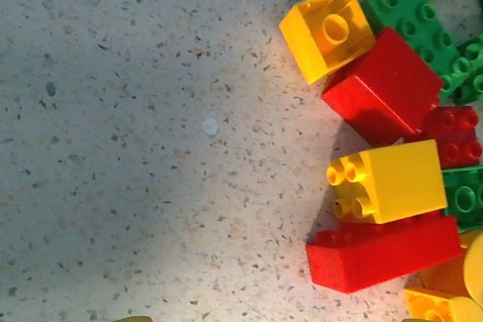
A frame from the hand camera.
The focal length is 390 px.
> the yellow brick at (385, 183) how wide
Answer in cm. Leave out the unit.
3.1
> Compute the real length of the yellow brick at (385, 183). Answer in cm. Leave out the unit.
4.8
> Which is the closer of the two, the green brick at (480, 192) or the yellow brick at (385, 183)?
yellow brick
